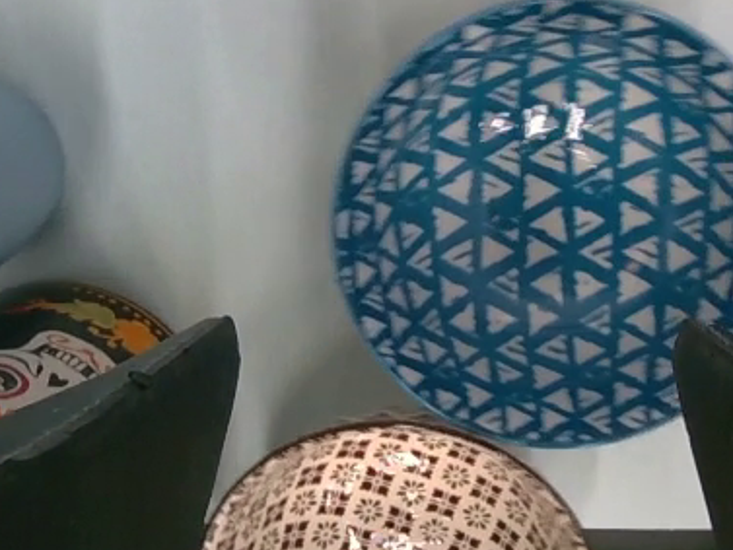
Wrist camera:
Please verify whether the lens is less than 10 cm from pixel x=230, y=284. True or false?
False.
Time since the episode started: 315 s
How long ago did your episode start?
315 seconds ago
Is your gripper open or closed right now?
Your gripper is open, with its two fingers spread well apart.
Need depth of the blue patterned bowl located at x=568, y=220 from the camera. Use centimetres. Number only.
23.1
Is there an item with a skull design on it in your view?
Yes, at the left.
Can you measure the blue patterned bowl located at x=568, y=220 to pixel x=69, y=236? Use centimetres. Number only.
16.7
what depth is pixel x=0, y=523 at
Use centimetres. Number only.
8.0
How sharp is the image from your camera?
The image is a little soft and grainy, though the main patterns are still easy to see.
